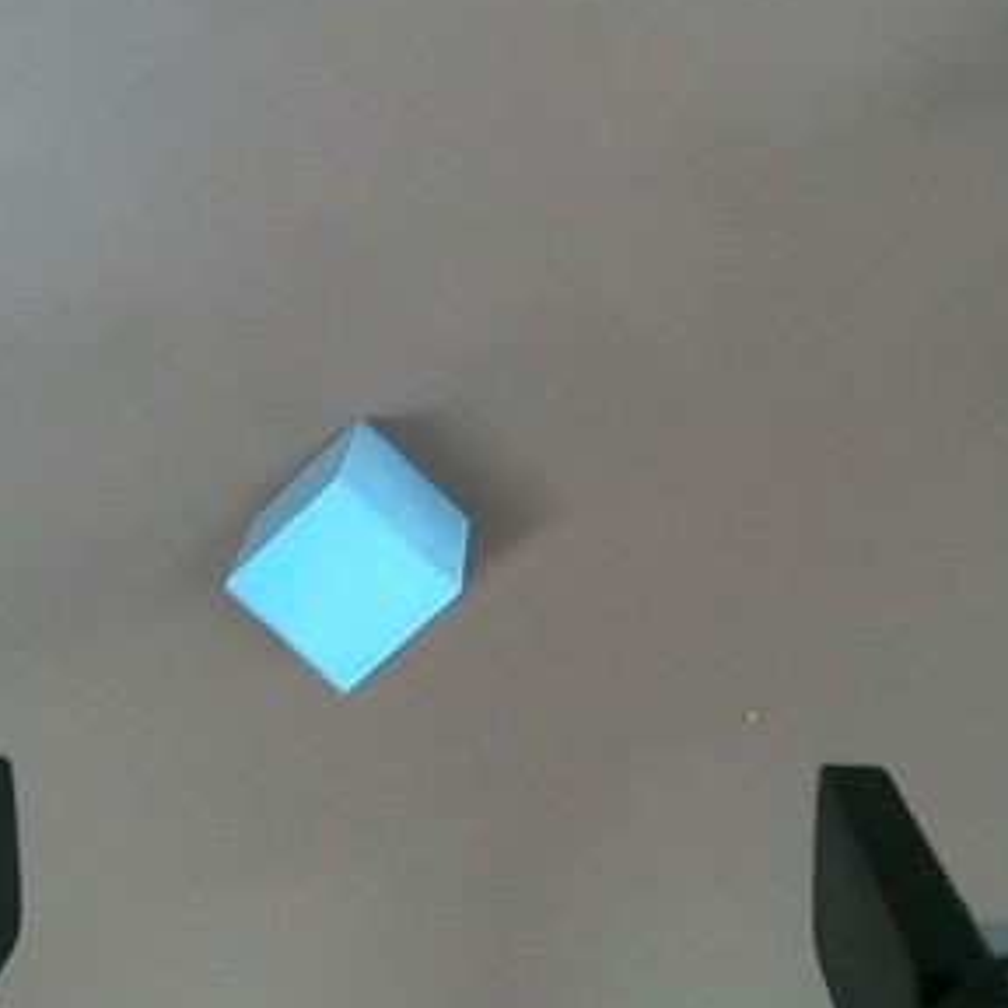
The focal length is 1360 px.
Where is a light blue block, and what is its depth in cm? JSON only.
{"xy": [355, 558], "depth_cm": 47.2}
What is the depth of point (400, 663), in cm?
55.2
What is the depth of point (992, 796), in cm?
56.1
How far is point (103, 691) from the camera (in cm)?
56.1
